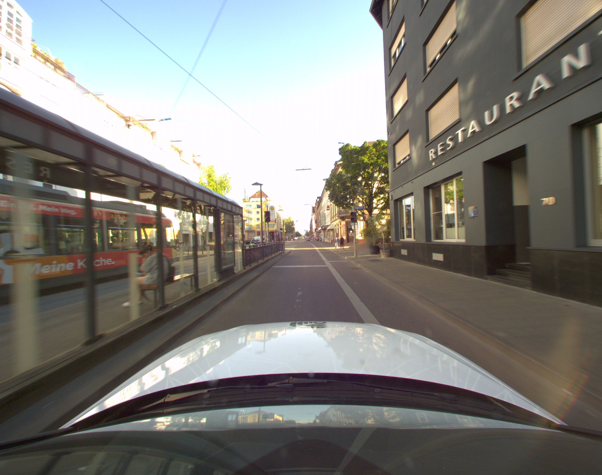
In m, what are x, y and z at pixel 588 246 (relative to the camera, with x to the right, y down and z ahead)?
(5.24, 0.19, 4.17)

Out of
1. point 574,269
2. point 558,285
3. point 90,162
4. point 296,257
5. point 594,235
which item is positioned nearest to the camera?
point 90,162

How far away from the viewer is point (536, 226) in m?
5.00

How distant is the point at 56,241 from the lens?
7179 mm

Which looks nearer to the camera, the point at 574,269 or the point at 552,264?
the point at 574,269

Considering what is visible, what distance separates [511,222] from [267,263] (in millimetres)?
10090

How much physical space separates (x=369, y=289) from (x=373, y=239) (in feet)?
38.6

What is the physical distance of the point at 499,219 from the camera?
647 cm

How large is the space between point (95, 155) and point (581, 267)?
8.15m

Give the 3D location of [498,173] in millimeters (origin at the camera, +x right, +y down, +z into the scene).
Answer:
(5576, -1795, 6487)

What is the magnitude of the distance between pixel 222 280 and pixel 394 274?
582cm

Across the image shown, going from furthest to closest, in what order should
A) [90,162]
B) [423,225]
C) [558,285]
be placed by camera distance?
[423,225] → [558,285] → [90,162]

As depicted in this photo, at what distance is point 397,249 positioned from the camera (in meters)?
12.8

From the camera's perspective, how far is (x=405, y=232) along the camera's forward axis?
1220cm

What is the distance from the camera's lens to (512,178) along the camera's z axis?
258 inches

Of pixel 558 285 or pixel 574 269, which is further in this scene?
pixel 558 285

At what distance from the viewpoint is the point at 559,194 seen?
449 cm

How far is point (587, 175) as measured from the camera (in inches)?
177

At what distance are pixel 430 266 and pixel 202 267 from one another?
9.45m

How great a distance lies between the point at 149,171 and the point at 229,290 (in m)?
3.45

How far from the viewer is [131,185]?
3515mm

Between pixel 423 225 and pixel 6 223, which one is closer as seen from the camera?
pixel 6 223

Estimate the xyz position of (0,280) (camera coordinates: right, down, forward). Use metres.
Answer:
(-7.94, 1.15, 5.88)
